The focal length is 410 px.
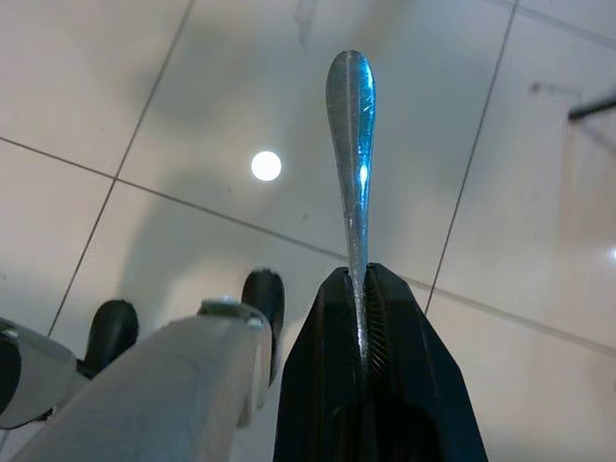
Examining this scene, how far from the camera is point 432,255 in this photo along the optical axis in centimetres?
68.4

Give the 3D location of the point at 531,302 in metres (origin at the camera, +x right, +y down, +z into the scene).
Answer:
(0.381, 0.122, 0.683)

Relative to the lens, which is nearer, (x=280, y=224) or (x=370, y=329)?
(x=370, y=329)

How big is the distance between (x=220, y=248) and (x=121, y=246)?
159 millimetres

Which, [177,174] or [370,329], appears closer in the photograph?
[370,329]

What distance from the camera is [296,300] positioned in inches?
26.32

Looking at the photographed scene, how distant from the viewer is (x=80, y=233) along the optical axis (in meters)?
0.657

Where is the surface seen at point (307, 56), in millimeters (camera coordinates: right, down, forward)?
(-2, -311, 717)

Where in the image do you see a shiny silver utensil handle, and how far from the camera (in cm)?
[351,143], 10.4 cm

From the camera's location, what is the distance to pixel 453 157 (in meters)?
0.706

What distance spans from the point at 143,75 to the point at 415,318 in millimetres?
739

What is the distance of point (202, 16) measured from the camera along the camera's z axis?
2.338 ft

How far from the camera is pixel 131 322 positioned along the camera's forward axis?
63.7 centimetres

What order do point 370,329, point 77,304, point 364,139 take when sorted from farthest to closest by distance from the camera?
point 77,304, point 364,139, point 370,329

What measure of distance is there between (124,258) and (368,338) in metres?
0.654

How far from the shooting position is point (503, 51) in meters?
0.737

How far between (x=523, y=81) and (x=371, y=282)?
798mm

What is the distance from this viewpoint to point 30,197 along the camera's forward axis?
658 mm
